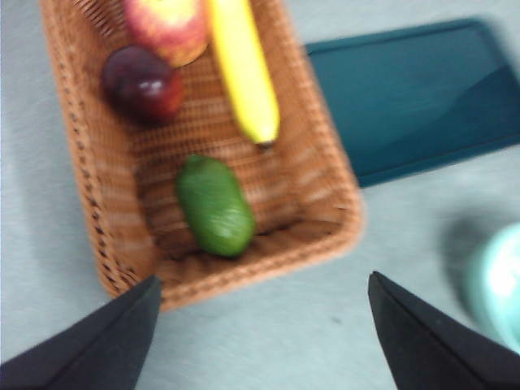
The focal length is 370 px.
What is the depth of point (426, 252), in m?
0.348
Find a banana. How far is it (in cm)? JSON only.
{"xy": [243, 74], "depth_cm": 30.8}
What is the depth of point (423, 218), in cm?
35.6
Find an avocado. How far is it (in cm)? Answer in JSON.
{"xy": [214, 205], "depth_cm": 26.6}
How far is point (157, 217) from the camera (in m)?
0.310
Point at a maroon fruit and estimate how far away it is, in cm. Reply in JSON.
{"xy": [142, 84], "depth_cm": 27.6}
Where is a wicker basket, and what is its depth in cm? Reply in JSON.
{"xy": [89, 202], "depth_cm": 25.5}
